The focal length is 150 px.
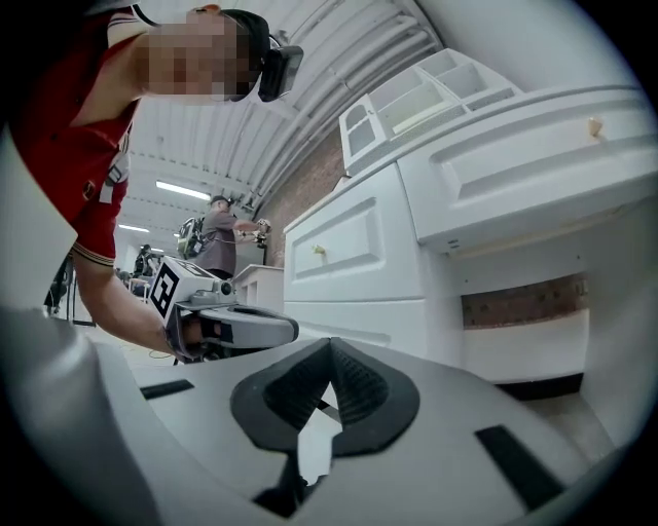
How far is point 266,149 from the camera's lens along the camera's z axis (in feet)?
7.347

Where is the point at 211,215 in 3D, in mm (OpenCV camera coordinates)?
(-1187, -449, 1307)

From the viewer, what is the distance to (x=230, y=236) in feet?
4.660

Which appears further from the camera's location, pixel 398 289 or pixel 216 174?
pixel 216 174

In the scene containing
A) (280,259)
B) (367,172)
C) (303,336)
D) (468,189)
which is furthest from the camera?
(280,259)

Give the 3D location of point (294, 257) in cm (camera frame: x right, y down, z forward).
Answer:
(-10.5, -0.9, 44.8)

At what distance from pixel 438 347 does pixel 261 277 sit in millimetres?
993

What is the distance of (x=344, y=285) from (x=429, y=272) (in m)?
0.143

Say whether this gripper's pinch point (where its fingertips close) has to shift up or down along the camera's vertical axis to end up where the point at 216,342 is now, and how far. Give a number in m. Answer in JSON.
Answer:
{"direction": "down", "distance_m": 0.036}

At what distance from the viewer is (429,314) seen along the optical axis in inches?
6.86

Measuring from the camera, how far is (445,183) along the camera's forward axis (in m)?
0.167

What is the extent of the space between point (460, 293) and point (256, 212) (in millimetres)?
4036

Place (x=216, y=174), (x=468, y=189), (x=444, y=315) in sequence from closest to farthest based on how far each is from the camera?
(x=468, y=189), (x=444, y=315), (x=216, y=174)

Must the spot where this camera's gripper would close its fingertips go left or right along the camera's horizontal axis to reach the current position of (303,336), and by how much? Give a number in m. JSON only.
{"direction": "left", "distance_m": 0.059}

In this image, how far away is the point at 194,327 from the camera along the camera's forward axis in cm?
13.2

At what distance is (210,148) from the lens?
6.452ft

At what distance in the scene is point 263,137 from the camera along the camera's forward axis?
2000 millimetres

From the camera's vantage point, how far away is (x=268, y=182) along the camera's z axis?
249.1cm

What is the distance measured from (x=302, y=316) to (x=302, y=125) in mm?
2262

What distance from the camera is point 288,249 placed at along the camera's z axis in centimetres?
47.2

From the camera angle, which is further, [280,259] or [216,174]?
[216,174]

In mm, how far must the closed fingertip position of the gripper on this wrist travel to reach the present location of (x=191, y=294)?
161

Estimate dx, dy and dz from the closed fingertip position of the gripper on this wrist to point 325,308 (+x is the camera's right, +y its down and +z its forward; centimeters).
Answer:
(-0.4, 4.7, 20.7)

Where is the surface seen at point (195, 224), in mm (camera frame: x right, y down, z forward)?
(-1350, -360, 1264)

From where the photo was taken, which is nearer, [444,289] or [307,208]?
[444,289]

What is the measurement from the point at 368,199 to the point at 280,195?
273.7 cm

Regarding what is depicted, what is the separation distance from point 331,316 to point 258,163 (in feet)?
10.593
